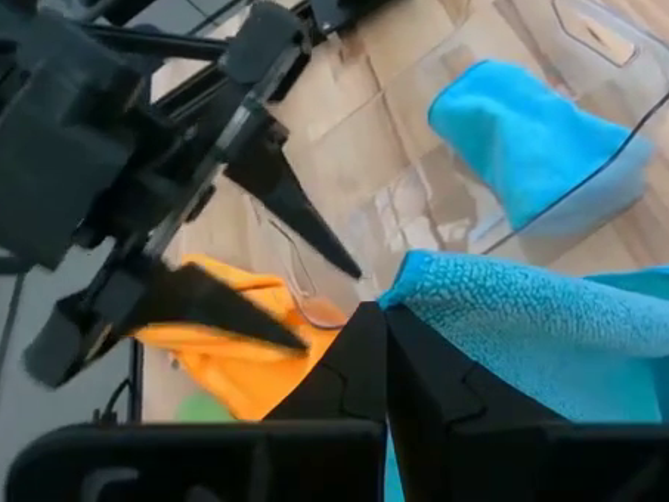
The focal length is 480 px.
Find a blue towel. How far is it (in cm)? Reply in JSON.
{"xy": [532, 142], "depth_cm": 32.6}
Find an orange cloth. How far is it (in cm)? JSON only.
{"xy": [247, 371], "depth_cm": 41.6}
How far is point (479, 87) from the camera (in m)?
0.370
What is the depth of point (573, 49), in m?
0.406
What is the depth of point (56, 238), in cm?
14.7
